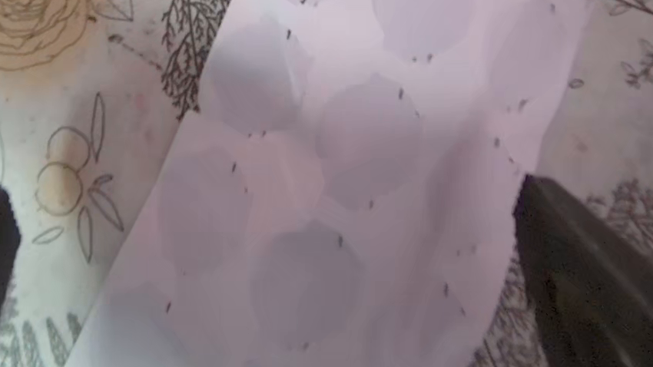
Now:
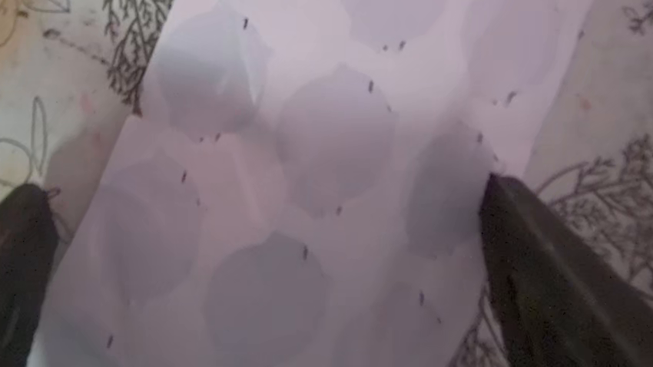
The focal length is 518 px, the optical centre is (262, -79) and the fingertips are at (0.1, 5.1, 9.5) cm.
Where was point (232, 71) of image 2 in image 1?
[277, 76]
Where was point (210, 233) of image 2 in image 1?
[256, 218]
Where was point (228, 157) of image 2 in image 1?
[272, 151]
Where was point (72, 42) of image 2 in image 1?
[133, 48]
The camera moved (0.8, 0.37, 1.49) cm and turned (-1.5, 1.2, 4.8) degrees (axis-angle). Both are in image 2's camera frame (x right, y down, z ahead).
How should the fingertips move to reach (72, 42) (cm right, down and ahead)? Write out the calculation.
Match in image 1: (133, 48)
Lens distortion: small
With the camera's turn undone = (133, 48) rotated by (1.5, -1.2, -4.8) degrees = (133, 45)
Parallax in x = 133 - 72 = 61 px
Pixels from centre = 133 - 262 = -129 px
Depth = (focal length * move right - pixels from centre * move ahead) / parallax = (518 * 0.8 - (-129) * 1.49) / 61 = (414.4 - (-192.21)) / 61 = 606.61 / 61 = 9.9 cm
Right of the camera = (x - centre x) * depth / focal length = (72 - 262) * 9.9 / 518 = -3.6 cm
Down from the camera = (y - centre y) * depth / focal length = (42 - (-79)) * 9.9 / 518 = 2.3 cm
Offset = (right, down, depth) - fingertips = (-3.6, 2.3, 9.9) - (0.1, 5.1, 9.5) = (-3.7, -2.8, 0.4) cm
Between the fingers? no
